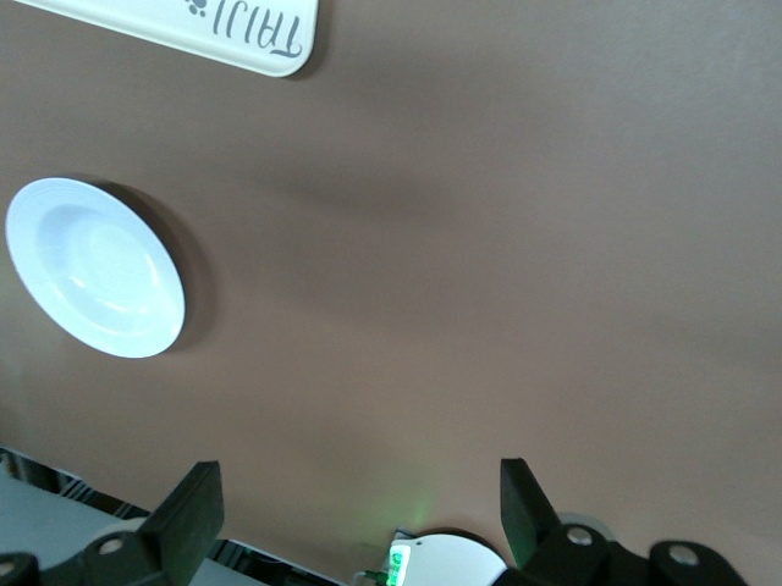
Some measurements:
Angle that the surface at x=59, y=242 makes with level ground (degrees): 32
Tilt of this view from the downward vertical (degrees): 32
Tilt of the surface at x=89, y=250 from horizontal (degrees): 5
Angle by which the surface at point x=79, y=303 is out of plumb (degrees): 63
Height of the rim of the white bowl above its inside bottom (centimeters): 2.8
